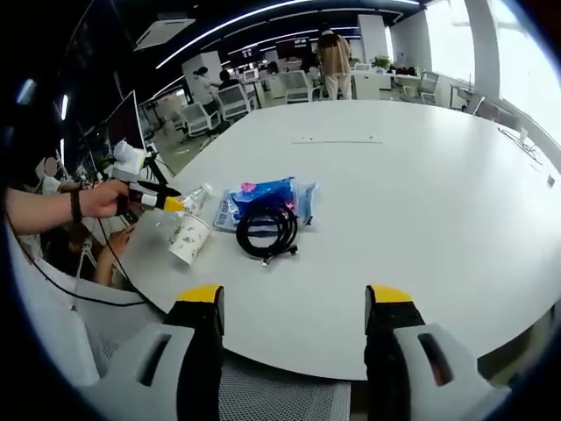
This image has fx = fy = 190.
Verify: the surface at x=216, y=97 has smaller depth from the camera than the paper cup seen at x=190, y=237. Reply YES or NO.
NO
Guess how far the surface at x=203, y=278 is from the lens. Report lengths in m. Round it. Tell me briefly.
Roughly 0.3 metres from the viewpoint.
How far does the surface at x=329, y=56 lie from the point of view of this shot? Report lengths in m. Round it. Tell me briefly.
Around 1.9 metres.
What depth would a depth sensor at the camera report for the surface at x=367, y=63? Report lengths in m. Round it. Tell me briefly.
Looks like 3.9 metres.
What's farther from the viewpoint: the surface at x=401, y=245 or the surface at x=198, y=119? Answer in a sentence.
The surface at x=198, y=119 is deeper.
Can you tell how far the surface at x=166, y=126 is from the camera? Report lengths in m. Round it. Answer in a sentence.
The camera is 4.4 metres from the surface at x=166, y=126.
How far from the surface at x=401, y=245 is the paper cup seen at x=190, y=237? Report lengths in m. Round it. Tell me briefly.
Somewhere around 0.4 metres.
